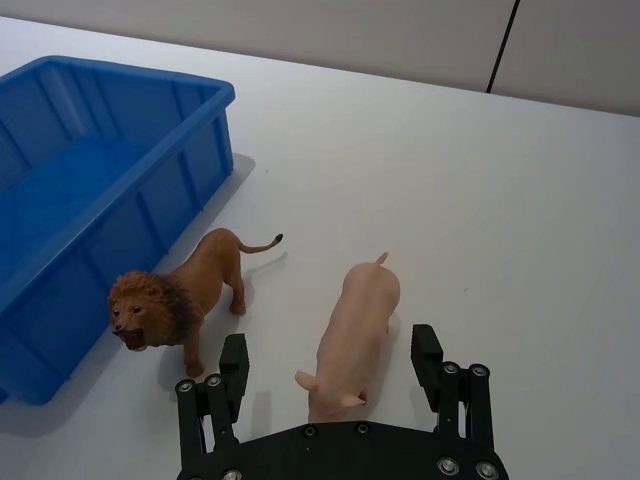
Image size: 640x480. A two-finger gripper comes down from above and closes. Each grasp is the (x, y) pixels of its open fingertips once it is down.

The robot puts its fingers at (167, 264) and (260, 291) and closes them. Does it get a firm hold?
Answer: Yes

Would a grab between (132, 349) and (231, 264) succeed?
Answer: No

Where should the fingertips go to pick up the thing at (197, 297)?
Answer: [[133, 268], [241, 342]]

